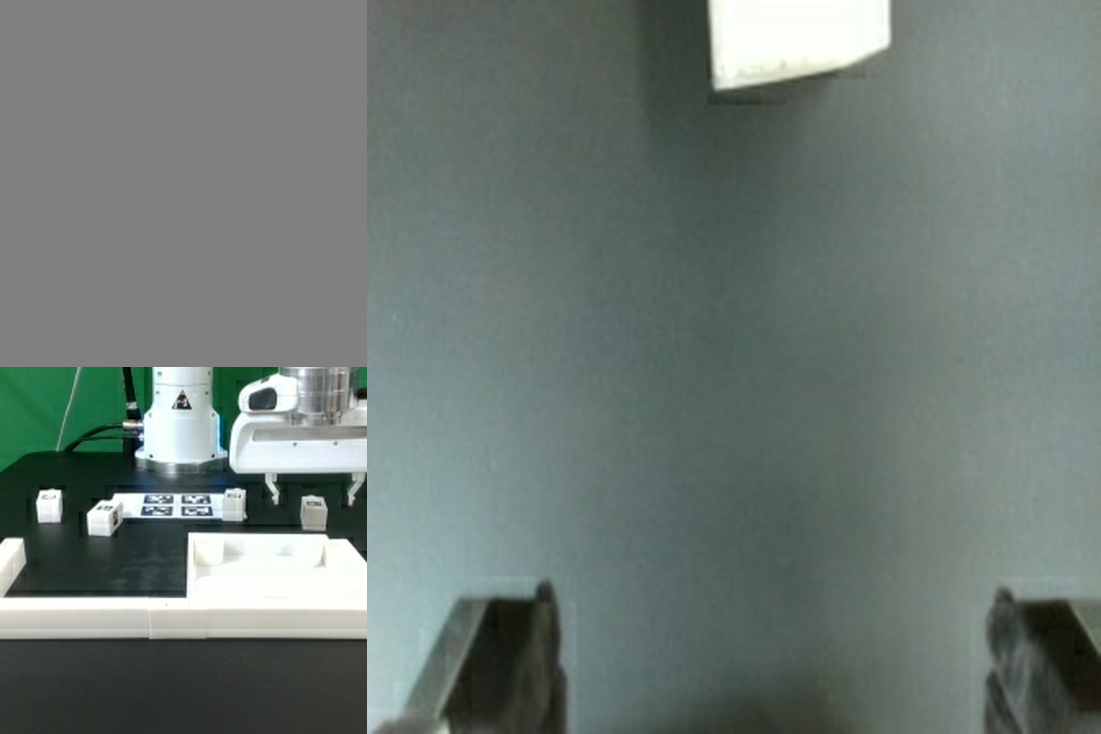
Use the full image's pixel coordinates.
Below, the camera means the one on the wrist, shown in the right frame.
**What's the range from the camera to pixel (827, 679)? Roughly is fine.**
The depth is 6 inches.

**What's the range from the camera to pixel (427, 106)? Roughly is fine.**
The depth is 4 inches.

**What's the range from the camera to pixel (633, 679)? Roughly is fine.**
The depth is 5 inches.

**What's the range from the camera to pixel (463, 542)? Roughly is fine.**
The depth is 5 inches.

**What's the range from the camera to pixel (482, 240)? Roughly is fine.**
The depth is 5 inches.

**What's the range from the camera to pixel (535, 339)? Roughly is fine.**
The depth is 5 inches.

